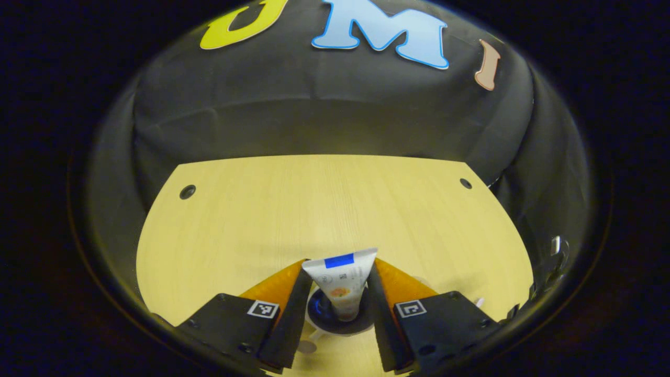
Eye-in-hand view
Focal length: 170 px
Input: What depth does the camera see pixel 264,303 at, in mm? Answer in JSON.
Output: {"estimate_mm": 66}
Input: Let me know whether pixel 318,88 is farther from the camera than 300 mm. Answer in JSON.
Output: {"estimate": true}
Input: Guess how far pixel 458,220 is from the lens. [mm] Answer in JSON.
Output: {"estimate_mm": 342}
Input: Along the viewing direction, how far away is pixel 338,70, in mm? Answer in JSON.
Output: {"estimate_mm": 319}
